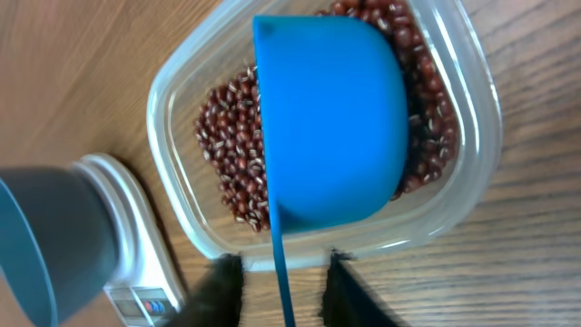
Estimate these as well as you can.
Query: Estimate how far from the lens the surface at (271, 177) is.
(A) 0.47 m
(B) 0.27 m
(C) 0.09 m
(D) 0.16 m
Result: (C)
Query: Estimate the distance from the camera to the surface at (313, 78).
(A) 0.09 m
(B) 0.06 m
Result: (A)
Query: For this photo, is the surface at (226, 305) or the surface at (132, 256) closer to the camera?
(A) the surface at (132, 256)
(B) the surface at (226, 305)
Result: (B)
